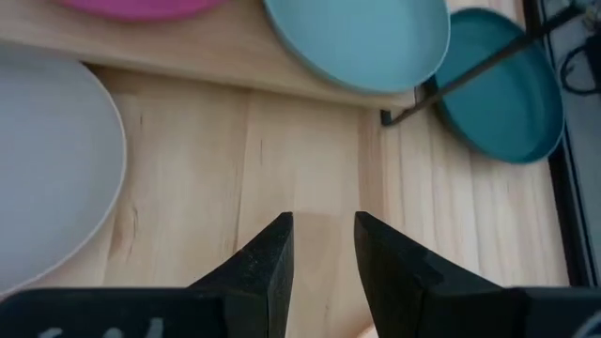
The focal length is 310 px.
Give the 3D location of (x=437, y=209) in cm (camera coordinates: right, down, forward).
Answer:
(14.4, 4.0, 31.4)

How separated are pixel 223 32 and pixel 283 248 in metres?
0.22

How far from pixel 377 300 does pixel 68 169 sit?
235 mm

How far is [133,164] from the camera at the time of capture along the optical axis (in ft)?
0.77

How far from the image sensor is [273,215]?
0.850ft

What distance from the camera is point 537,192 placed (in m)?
0.37

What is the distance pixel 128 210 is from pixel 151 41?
125mm

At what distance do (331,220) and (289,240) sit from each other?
192 mm

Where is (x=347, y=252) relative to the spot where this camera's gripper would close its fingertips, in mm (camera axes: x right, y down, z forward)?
(34, 54, 162)

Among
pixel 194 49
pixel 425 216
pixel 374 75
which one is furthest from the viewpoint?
pixel 425 216

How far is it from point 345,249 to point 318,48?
0.18 metres

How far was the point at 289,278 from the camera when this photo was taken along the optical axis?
0.09m

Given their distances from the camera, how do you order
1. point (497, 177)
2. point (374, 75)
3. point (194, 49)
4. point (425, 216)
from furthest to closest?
point (497, 177) → point (425, 216) → point (374, 75) → point (194, 49)

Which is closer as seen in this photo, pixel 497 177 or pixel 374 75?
pixel 374 75

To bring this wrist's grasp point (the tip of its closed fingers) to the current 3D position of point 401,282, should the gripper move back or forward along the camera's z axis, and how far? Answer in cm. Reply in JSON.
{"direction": "back", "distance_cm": 3.9}

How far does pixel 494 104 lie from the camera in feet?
1.24

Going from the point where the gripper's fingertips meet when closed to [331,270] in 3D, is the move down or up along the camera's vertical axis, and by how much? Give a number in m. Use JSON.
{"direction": "down", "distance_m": 0.067}

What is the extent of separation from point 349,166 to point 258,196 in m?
0.09

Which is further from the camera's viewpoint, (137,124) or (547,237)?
(547,237)

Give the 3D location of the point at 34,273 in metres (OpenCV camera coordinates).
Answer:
(-0.171, 0.067, 0.197)

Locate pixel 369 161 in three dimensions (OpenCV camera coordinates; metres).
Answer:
(0.071, -0.010, 0.303)

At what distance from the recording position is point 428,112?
0.34m

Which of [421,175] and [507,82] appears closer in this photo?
[421,175]

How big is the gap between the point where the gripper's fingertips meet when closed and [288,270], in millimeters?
27

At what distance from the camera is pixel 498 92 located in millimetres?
387

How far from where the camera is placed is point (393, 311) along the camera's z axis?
75 mm

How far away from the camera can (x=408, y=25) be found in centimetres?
29.2
